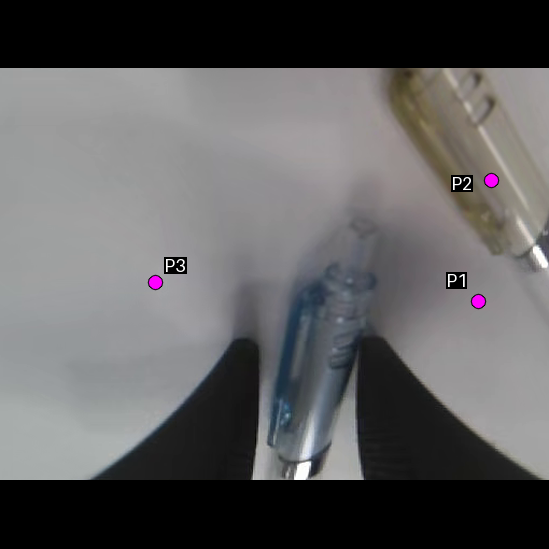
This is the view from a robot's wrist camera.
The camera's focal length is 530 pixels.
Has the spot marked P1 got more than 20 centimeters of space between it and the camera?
no
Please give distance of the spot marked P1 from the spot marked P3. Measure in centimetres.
7.0 centimeters
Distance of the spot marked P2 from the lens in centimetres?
Looks like 9.6 centimeters.
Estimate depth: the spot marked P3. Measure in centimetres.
Looks like 11.2 centimeters.
